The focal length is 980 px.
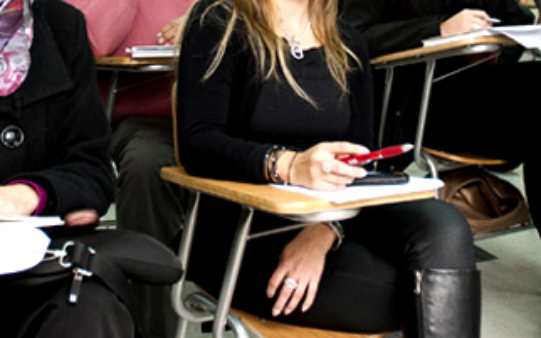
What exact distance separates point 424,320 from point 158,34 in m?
1.41

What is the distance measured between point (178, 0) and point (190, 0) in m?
0.03

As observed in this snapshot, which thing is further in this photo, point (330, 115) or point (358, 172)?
point (330, 115)

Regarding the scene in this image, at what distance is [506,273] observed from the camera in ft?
9.45

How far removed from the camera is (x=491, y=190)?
2.68 m

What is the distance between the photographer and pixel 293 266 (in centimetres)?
154

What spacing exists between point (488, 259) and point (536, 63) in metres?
0.71

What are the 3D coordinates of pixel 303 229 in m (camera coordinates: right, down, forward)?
(0.06, 0.10, 1.64)

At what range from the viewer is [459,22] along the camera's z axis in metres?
2.55

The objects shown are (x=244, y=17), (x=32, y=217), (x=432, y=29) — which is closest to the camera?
(x=32, y=217)

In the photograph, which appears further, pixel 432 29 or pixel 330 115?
pixel 432 29

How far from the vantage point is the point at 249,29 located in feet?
5.76

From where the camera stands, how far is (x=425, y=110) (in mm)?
2495

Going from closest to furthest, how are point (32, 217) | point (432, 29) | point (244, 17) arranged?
point (32, 217) < point (244, 17) < point (432, 29)

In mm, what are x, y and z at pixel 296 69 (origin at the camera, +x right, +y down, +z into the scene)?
(48, -178, 1786)

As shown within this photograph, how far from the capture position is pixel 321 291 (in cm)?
156

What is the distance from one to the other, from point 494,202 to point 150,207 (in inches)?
40.2

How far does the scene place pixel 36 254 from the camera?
3.86ft

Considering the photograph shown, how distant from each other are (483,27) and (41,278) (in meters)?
1.60

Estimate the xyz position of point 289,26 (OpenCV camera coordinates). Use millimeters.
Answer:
(37, -263, 1837)

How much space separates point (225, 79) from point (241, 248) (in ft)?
1.21

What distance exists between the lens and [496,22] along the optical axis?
2.86 m

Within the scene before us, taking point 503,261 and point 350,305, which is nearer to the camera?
point 350,305
